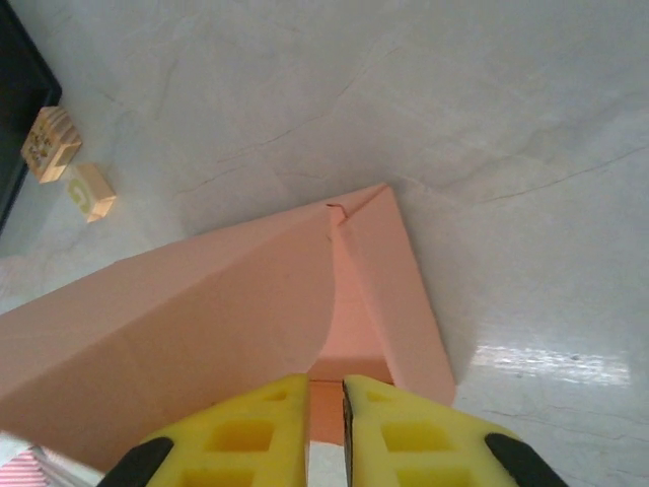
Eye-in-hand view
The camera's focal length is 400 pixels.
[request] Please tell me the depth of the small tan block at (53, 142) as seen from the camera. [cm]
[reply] That's 27.2 centimeters.
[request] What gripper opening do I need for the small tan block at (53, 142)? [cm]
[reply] 3.5 centimeters or so.
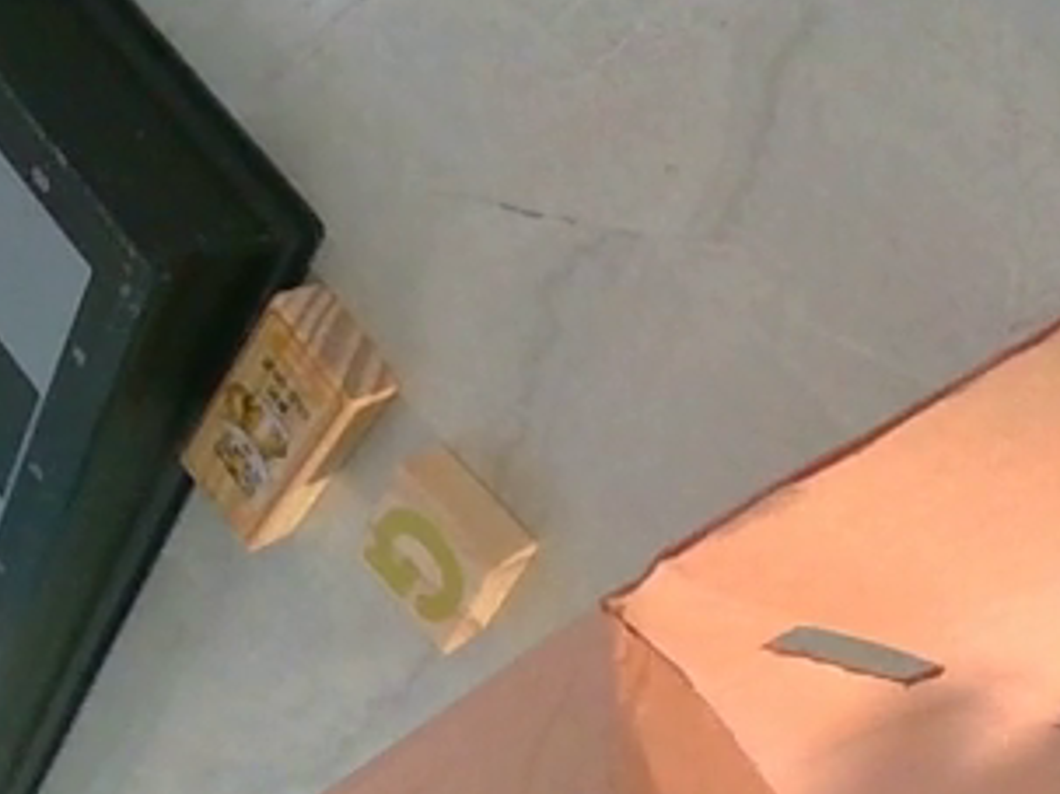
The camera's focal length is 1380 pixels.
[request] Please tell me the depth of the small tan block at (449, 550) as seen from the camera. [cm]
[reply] That's 27.2 centimeters.
